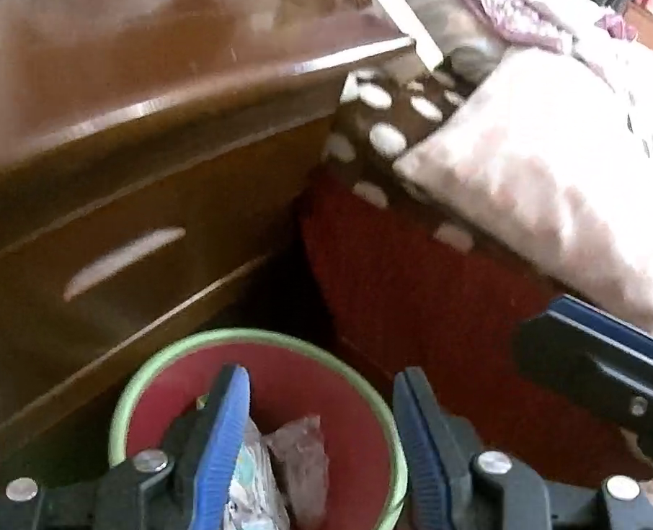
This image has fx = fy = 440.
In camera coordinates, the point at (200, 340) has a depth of 38.2 centimetres.
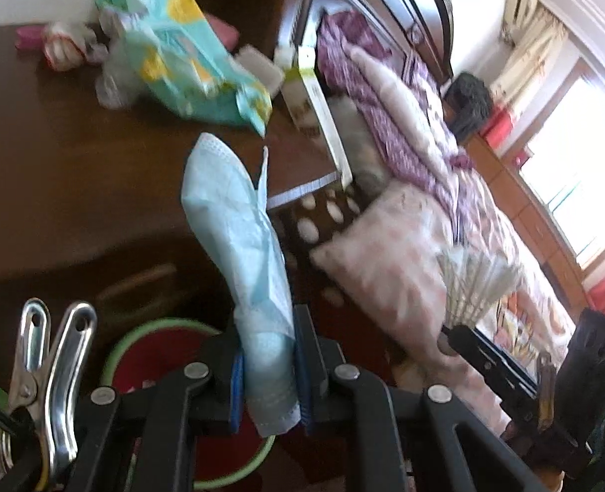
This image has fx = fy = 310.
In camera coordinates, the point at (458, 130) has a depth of 227.7 centimetres.
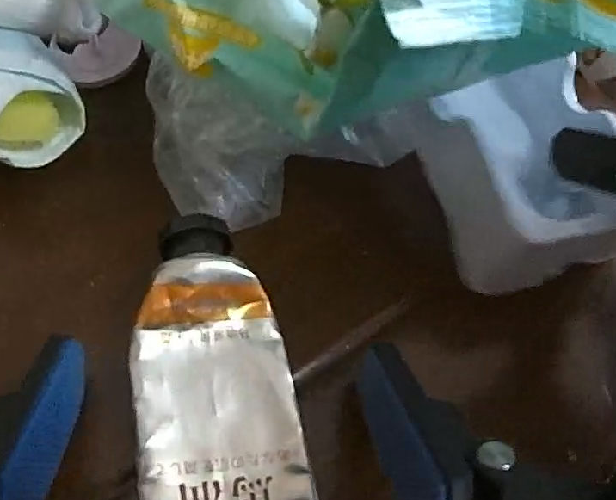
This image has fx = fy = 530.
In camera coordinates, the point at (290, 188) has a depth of 17.2 centimetres.
